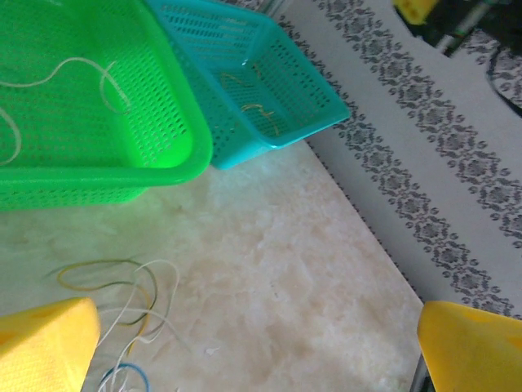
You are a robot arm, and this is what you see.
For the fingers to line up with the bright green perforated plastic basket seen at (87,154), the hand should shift 17.3 cm to the left.
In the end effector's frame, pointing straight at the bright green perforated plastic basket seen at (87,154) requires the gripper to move down.
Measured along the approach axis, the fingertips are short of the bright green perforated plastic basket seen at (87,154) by 24.0 cm.
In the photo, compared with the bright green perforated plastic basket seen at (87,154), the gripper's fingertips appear lower.
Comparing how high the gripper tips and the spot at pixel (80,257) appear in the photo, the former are lower.
